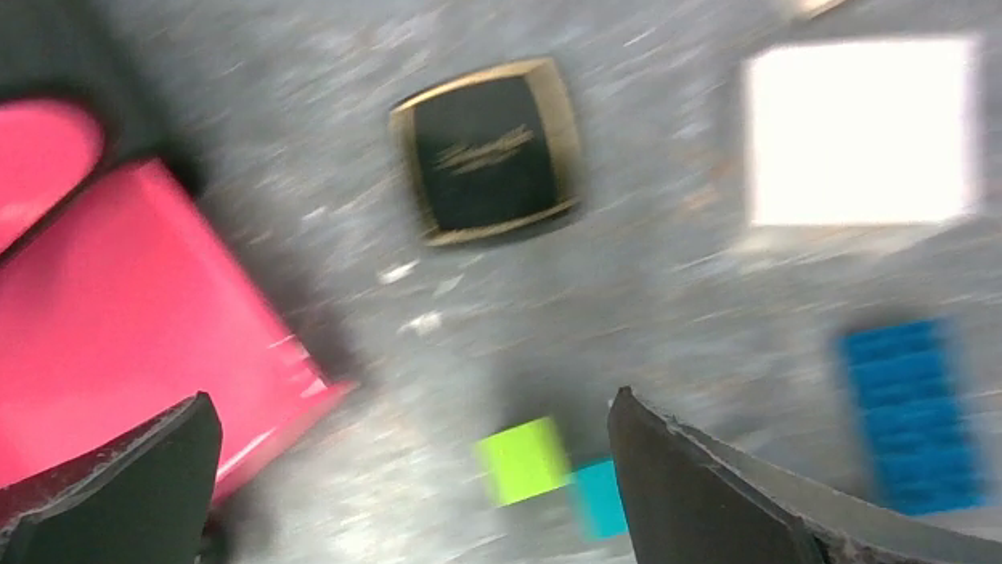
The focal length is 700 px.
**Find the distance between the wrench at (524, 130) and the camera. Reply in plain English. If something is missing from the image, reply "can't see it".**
can't see it

